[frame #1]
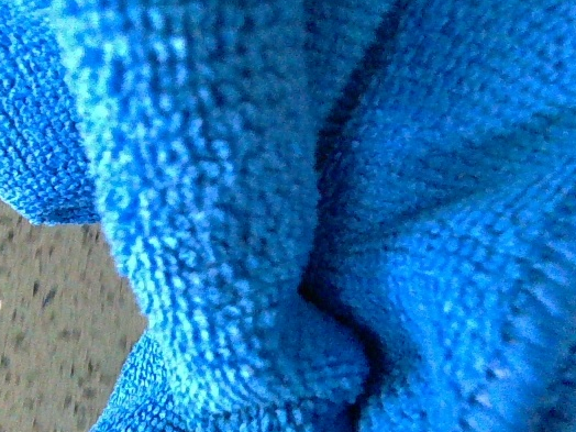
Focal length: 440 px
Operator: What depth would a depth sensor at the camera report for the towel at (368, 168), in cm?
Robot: 6.2 centimetres
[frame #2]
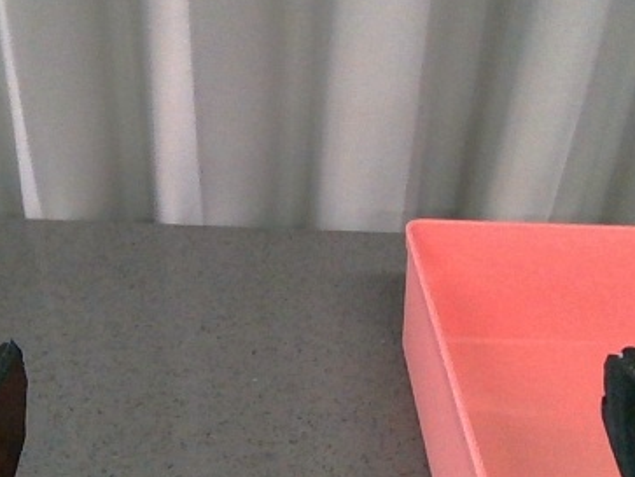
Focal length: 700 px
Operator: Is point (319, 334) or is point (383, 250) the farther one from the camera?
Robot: Point (383, 250)
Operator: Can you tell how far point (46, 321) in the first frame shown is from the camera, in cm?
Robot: 11.6 centimetres
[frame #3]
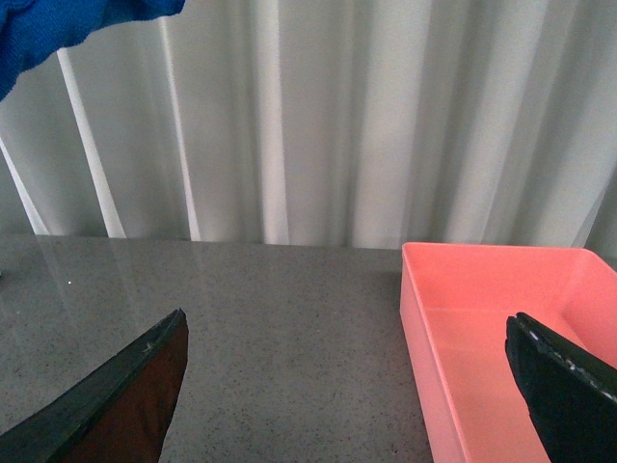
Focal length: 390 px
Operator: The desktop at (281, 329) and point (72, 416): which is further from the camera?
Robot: The desktop at (281, 329)
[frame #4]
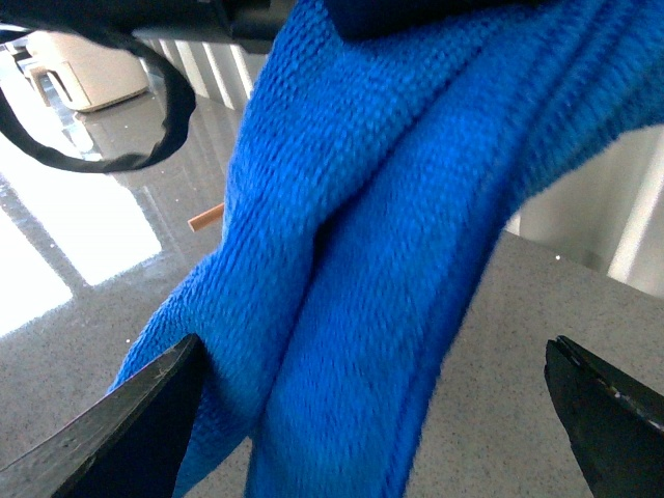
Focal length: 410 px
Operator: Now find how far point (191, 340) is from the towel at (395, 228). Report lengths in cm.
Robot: 5.2 centimetres
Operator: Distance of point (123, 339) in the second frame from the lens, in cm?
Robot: 54.6 centimetres
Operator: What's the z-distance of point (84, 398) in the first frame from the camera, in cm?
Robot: 11.5 centimetres
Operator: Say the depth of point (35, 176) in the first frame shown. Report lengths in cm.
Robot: 7.7 centimetres
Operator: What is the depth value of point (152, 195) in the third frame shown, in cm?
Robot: 72.2 centimetres
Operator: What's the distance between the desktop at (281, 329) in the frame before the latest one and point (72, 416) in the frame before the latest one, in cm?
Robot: 46.3 centimetres
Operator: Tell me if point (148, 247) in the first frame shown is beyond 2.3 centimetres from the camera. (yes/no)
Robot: Yes
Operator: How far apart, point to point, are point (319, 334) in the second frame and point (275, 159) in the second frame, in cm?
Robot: 20.9 centimetres
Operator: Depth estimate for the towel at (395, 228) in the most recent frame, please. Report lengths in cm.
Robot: 7.4 centimetres
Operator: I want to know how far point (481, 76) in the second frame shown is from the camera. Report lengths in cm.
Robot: 67.7 centimetres
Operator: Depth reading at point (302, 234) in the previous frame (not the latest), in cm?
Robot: 70.6 centimetres
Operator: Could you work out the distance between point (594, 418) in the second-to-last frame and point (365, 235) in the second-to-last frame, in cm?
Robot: 63.6 centimetres
